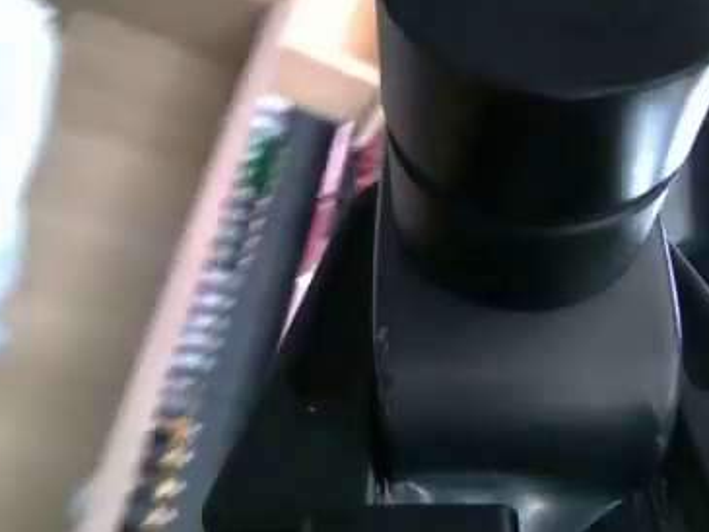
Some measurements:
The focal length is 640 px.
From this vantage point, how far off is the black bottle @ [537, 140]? around 5.6 cm
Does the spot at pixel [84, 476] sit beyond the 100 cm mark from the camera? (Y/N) N
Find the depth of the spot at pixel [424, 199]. around 7.1 cm
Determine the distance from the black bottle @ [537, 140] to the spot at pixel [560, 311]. around 3.2 cm
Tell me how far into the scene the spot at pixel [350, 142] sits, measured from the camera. around 96.8 cm
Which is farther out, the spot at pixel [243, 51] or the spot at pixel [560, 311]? the spot at pixel [243, 51]
